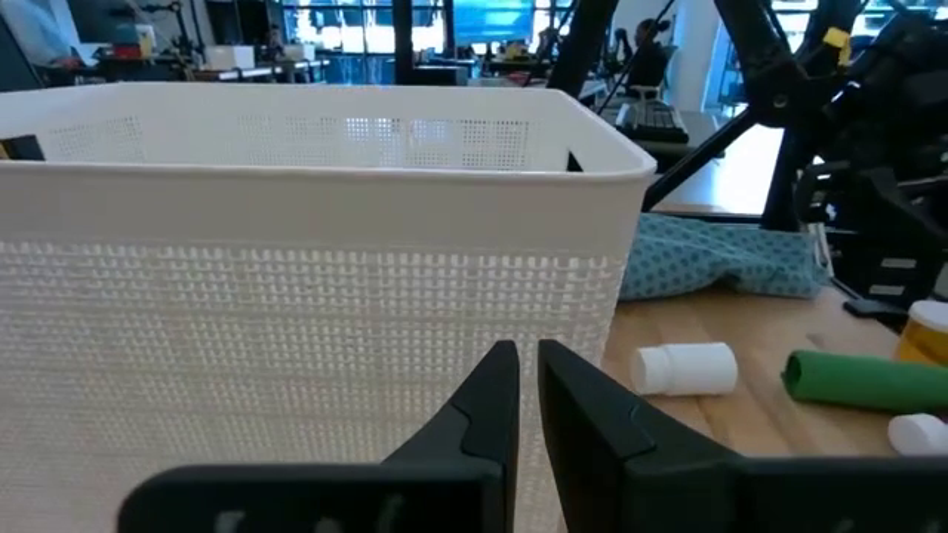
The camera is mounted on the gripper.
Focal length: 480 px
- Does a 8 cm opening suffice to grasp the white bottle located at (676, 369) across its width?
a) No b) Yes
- b) Yes
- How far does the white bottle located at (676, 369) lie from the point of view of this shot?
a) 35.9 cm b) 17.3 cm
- a) 35.9 cm
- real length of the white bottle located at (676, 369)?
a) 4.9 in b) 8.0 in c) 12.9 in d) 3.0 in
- d) 3.0 in
